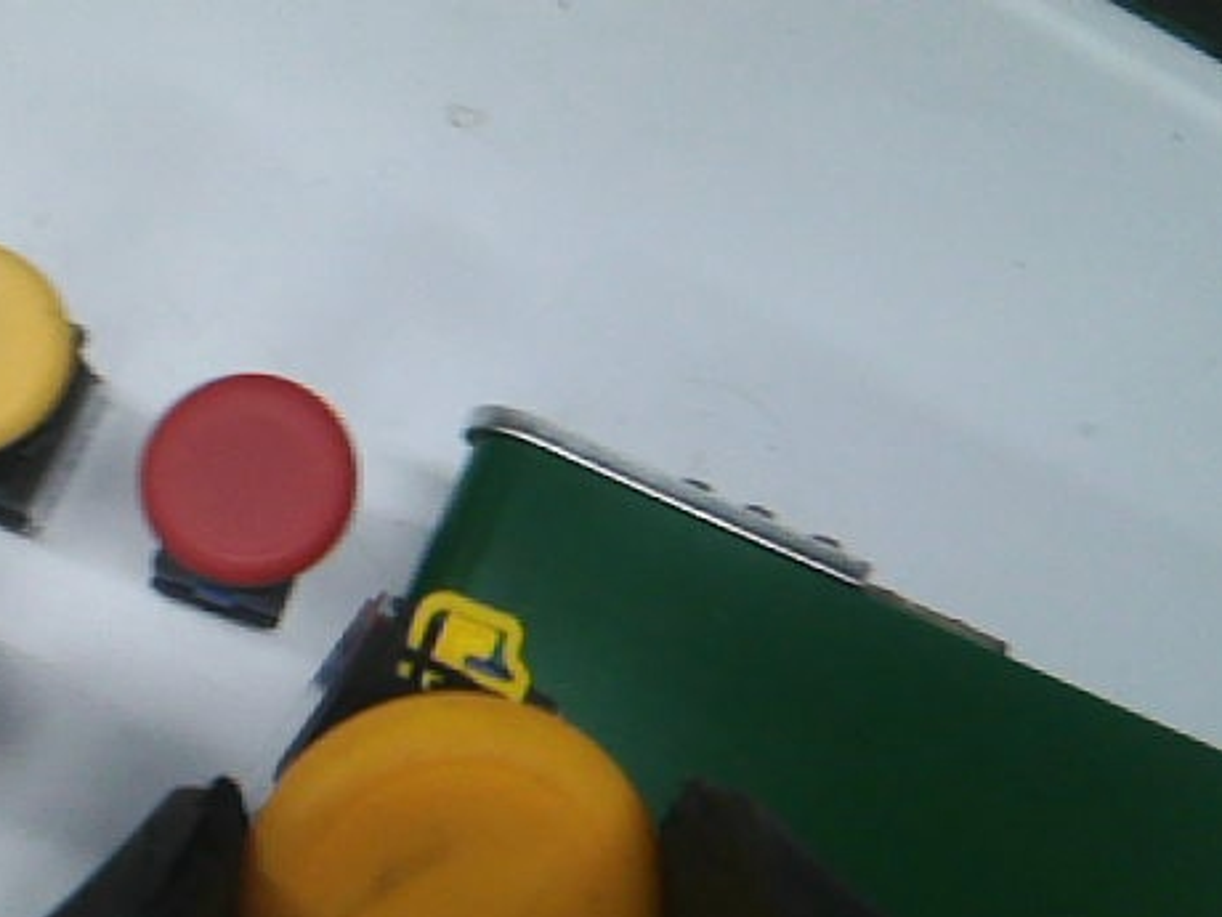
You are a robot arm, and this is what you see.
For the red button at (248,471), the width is 4 centimeters.
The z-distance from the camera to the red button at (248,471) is 23 centimeters.
